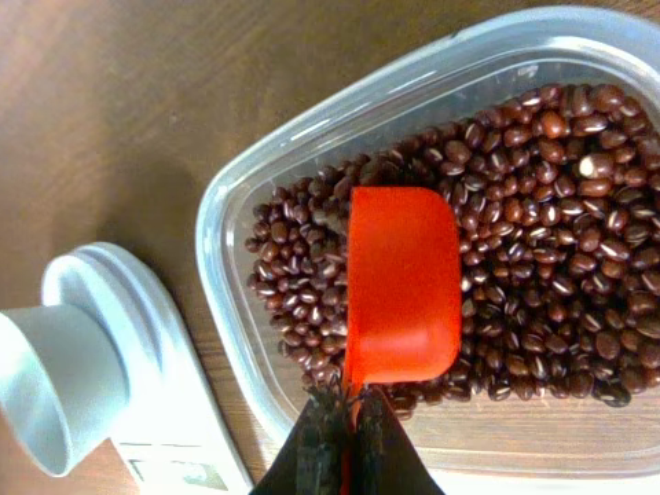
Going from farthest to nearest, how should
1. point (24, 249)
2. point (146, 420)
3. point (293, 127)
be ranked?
point (24, 249)
point (146, 420)
point (293, 127)

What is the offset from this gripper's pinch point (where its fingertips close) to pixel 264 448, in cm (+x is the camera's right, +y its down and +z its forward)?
(-5.0, 10.3, 21.3)

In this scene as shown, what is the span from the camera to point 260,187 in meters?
0.159

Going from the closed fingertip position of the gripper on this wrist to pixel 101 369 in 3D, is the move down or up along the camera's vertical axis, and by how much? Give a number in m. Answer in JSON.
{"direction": "down", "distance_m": 0.045}

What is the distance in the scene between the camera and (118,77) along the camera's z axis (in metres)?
0.304

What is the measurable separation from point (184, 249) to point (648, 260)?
265 mm

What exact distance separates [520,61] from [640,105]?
0.107 feet

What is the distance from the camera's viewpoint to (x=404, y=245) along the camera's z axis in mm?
109

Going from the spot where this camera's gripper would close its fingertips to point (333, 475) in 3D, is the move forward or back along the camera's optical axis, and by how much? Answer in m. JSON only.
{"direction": "back", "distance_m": 0.030}

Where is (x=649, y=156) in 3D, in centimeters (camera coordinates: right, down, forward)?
(8.0, -2.3, 10.6)

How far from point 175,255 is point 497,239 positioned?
0.774 feet

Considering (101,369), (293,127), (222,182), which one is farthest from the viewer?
(101,369)

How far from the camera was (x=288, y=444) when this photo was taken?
6.8cm

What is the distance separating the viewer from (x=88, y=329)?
308 mm

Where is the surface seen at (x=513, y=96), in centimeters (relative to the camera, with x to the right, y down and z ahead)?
(5.2, -4.2, 12.2)

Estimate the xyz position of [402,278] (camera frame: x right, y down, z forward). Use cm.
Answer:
(1.7, 0.7, 10.6)

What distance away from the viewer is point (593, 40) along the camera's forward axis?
8.3cm

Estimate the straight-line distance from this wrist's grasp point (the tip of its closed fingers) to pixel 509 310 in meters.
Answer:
0.075

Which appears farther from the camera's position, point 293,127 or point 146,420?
point 146,420

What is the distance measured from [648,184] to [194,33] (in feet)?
0.768

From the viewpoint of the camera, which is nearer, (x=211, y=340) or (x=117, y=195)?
(x=211, y=340)

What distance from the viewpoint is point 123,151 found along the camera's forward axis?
322 mm

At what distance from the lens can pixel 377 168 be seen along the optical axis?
0.478 ft

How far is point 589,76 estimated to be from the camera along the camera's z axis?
0.103 m

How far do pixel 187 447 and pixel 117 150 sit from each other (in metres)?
0.219

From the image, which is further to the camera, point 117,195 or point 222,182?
point 117,195

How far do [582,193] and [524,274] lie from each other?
31 millimetres
